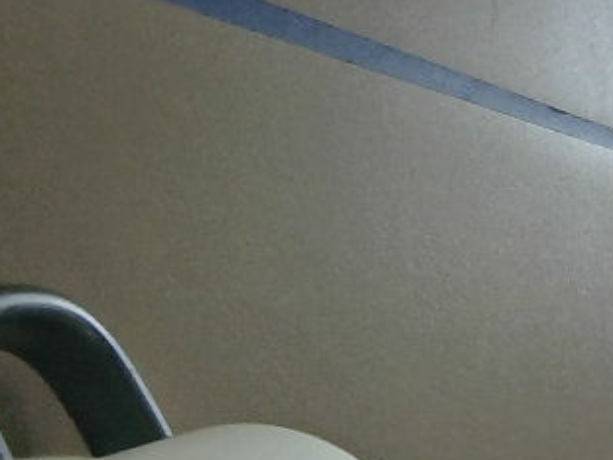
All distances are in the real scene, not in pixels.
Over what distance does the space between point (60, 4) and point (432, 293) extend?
0.160 m

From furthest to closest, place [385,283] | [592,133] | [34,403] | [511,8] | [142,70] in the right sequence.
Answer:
[592,133]
[511,8]
[385,283]
[142,70]
[34,403]

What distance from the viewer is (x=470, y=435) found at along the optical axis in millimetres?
326

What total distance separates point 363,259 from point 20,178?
0.118 meters

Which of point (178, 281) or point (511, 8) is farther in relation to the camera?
point (511, 8)

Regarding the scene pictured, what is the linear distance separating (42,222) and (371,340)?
11.9 cm

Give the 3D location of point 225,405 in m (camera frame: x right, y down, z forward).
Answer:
(-0.021, 0.046, 0.244)

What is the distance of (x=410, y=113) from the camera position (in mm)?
313

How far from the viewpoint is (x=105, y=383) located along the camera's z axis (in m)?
0.194

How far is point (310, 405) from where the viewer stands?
0.268 m

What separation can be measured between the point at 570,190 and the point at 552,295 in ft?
0.162

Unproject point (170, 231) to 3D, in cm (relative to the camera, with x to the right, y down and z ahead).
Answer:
(-3.4, 0.0, 23.5)

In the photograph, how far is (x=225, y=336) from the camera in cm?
24.6

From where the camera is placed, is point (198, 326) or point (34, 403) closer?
point (34, 403)

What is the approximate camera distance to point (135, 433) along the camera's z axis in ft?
0.635

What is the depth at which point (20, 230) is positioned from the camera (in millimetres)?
206

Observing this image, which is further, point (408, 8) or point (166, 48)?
point (408, 8)

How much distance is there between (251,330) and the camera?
0.253 m

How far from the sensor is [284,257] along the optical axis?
0.264 metres

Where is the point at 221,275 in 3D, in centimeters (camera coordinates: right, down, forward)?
(-2.2, 1.2, 24.7)

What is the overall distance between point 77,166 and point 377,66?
120 millimetres

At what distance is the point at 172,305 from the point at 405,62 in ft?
0.420

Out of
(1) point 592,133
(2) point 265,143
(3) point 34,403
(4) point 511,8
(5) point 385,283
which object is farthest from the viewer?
(1) point 592,133
